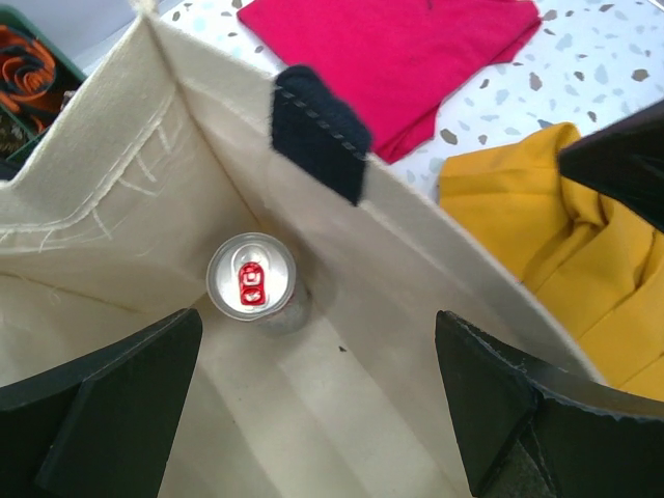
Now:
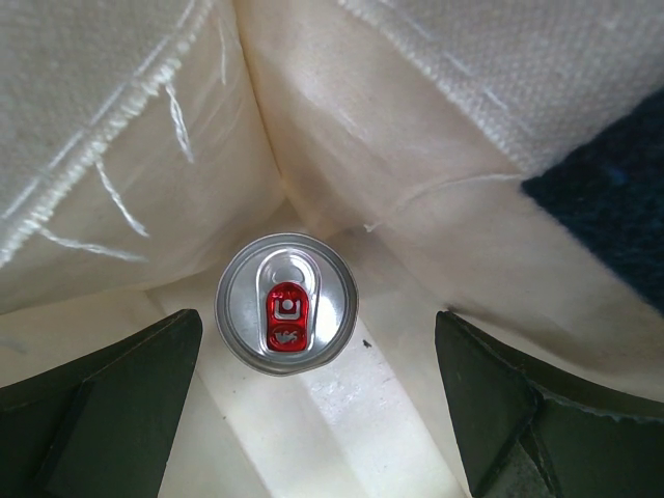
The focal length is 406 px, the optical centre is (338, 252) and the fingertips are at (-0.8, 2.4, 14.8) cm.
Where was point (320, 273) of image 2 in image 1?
[270, 255]
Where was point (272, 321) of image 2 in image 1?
[243, 287]
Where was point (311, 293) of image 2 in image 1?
[266, 267]
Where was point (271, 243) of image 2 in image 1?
[240, 241]
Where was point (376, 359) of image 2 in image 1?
[351, 362]
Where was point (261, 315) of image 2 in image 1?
[236, 285]
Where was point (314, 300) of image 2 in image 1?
[267, 272]
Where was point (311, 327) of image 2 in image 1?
[268, 290]
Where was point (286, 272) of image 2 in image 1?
[250, 257]
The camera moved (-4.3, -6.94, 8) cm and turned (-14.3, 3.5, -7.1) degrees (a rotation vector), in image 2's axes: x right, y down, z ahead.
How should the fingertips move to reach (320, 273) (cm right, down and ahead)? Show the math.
Match in image 1: (270, 255)
Lens distortion: small
Without the rotation = (270, 255) rotated by (14.3, -3.5, 7.1) degrees = (248, 141)
Parallax in y = 141 − 273 = -132 px
Pixels from centre = 141 − 252 = -111 px
Depth = (focal length × move down − pixels from centre × move ahead) / parallax = (406 × (-6.94) − (-111) × 8) / (-132) = (-2817.64 − (-888)) / (-132) = -1929.64 / (-132) = 14.6 cm
Right of the camera = (x − centre x) × depth / focal length = (320 − 338) × 14.6 / 406 = -0.6 cm
Down from the camera = (y − centre y) × depth / focal length = (273 − 252) × 14.6 / 406 = 0.8 cm
From the fingertips = (right, down, depth) − fingertips = (-0.6, 0.8, 14.6) − (-0.8, 2.4, 14.8) = (0.2, -1.6, -0.2) cm
Is that point where the fingertips would close? maybe
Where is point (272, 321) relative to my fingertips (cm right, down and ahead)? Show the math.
Match in image 1: (243, 287)
Lens distortion: small
Without the rotation = (243, 287) rotated by (14.3, -3.5, 7.1) degrees = (218, 171)
Parallax in y = 171 − 321 = -150 px
Pixels from centre = 171 − 252 = -81 px
Depth = (focal length × move down − pixels from centre × move ahead) / parallax = (406 × (-6.94) − (-81) × 8) / (-150) = (-2817.64 − (-648)) / (-150) = -2169.64 / (-150) = 14.5 cm
Right of the camera = (x − centre x) × depth / focal length = (272 − 338) × 14.5 / 406 = -2.4 cm
Down from the camera = (y − centre y) × depth / focal length = (321 − 252) × 14.5 / 406 = 2.5 cm
From the fingertips = (right, down, depth) − fingertips = (-2.4, 2.5, 14.5) − (-0.8, 2.4, 14.8) = (-1.6, 0.1, -0.3) cm
Is that point where the fingertips would close? yes
